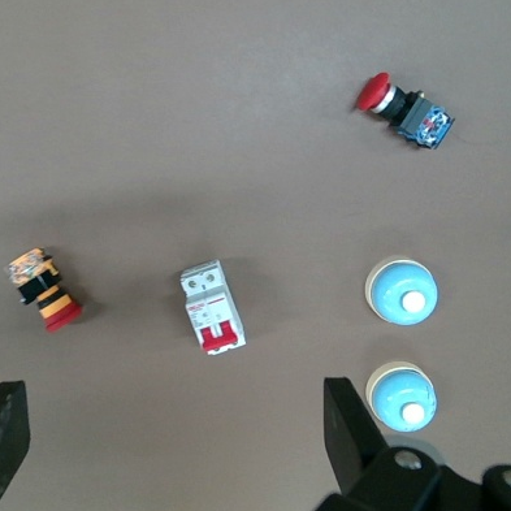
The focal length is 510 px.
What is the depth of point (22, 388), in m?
0.147
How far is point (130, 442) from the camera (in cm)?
52.0
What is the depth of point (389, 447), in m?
0.111
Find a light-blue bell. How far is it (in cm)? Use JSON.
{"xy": [401, 288], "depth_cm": 45.8}
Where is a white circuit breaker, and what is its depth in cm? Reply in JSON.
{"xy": [209, 303], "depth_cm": 43.0}
